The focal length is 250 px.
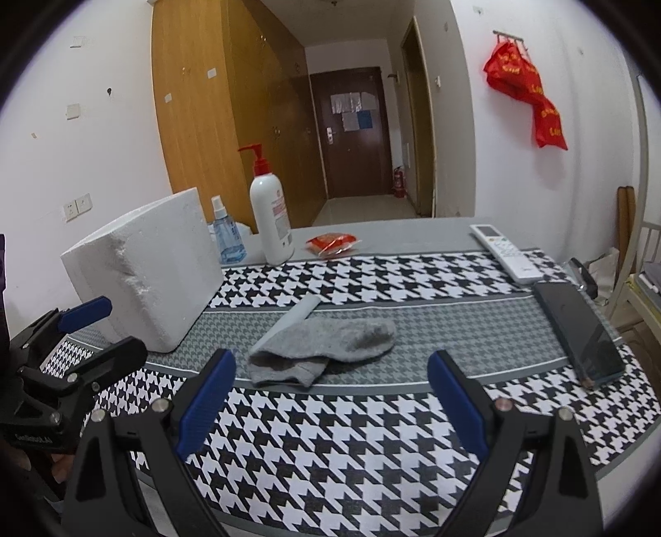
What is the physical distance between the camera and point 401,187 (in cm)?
338.9

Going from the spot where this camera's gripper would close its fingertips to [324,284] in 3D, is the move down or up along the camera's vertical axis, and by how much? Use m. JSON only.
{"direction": "up", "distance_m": 0.032}

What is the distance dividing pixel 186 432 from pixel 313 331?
176 millimetres

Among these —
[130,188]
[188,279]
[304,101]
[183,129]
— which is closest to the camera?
[188,279]

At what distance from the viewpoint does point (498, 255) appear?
31.2 centimetres

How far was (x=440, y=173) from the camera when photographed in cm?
165.6

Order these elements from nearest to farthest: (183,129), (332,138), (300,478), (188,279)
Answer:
(300,478) → (188,279) → (183,129) → (332,138)

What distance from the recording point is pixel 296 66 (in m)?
2.236

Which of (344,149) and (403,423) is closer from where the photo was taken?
(403,423)

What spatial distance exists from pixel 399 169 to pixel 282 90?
6.824 feet

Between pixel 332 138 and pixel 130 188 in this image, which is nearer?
pixel 130 188

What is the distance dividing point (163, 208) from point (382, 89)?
3.810 m

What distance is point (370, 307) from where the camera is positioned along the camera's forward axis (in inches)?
11.14

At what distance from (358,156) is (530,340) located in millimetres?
3760

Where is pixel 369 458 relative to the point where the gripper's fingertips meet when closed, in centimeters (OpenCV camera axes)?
(2.5, 8.5, 1.2)

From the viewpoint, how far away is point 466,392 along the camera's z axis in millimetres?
75

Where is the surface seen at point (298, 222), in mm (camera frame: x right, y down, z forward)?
(-305, -559, 2357)

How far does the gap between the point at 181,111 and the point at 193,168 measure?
41.0 cm

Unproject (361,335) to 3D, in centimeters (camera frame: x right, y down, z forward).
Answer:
(2.7, 4.8, 22.1)

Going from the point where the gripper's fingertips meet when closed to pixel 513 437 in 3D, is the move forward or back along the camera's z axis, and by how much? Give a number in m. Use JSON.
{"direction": "back", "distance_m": 0.081}

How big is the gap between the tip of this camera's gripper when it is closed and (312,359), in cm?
8.4

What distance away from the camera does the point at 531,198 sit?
3.373ft

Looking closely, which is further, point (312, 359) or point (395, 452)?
point (312, 359)

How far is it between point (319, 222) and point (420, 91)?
190.5 centimetres

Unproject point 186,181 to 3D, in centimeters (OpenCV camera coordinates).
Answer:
(-94.4, -64.8, 136.9)

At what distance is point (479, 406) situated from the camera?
0.218 feet

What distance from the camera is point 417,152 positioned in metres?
2.323
